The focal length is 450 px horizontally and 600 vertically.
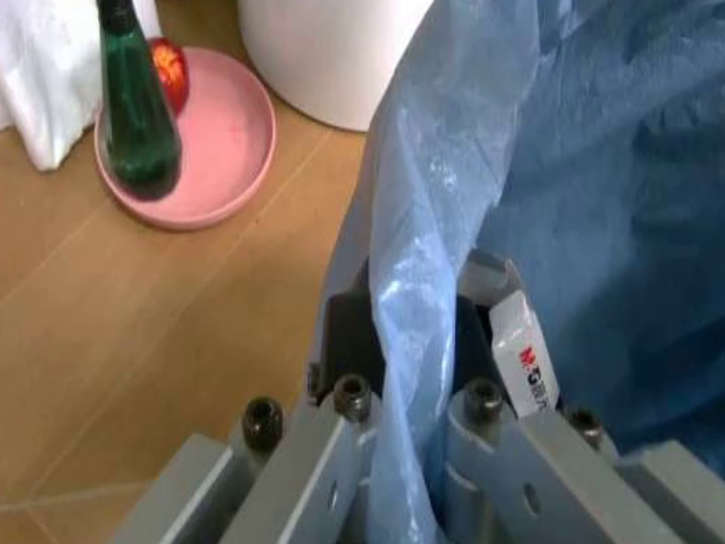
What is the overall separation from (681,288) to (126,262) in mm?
491

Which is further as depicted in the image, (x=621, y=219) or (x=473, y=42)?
(x=621, y=219)

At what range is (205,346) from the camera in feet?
1.524

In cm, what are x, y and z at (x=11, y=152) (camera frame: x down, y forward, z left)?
(-10.2, 49.9, 40.3)

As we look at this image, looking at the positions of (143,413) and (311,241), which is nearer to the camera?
(143,413)

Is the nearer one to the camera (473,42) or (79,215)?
(473,42)

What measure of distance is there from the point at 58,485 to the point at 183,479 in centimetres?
41.5

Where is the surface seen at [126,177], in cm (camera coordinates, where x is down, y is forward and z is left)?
(-7.7, 47.8, 25.8)

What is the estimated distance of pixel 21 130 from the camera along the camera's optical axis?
0.452 meters

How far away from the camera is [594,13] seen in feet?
0.500

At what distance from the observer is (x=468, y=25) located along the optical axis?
10.5 centimetres

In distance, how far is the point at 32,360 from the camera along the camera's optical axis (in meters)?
0.424

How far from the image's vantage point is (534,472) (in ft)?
0.244

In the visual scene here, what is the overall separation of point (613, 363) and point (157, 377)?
15.83 inches

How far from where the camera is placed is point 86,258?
18.60 inches

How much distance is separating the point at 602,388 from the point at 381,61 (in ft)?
1.276

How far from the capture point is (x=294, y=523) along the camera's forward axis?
0.219 feet

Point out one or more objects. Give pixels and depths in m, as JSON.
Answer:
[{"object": "green spray bottle", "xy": [139, 123], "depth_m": 0.451}, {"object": "white packet", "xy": [525, 360], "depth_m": 0.176}, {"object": "crinkled light-blue bag", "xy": [608, 157], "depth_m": 0.191}, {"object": "pink saucer", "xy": [222, 141], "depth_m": 0.552}]
